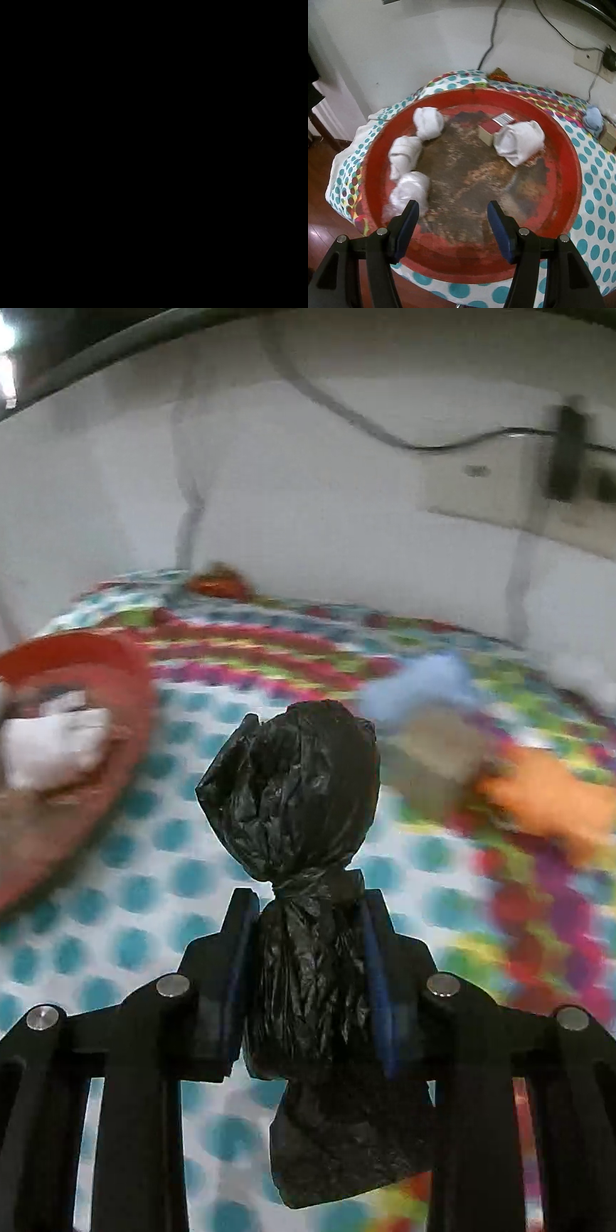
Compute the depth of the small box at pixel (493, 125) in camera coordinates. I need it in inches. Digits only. 9
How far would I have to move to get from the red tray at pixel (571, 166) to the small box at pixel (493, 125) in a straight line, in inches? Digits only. 5
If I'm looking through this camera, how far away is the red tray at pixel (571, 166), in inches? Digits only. 7
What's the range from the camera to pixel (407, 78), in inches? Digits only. 19
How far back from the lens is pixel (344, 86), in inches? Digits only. 22
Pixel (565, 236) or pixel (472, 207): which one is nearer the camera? pixel (565, 236)
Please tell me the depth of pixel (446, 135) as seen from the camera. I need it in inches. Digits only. 10
